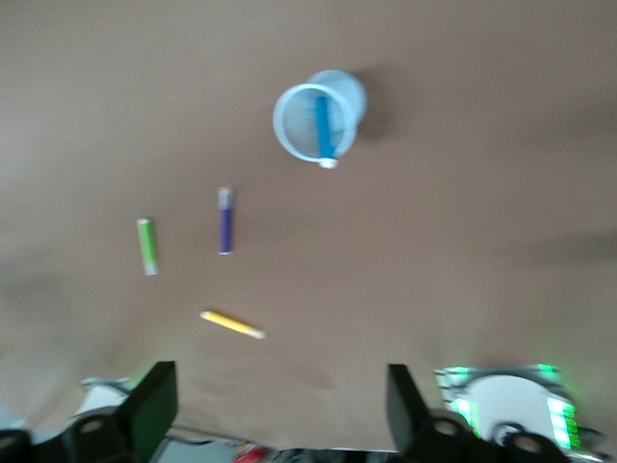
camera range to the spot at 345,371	0.807 m
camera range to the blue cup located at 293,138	0.481 m
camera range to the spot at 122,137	0.654 m
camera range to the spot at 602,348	0.606 m
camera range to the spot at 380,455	1.011 m
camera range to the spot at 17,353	1.197 m
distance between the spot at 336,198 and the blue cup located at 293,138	0.148 m
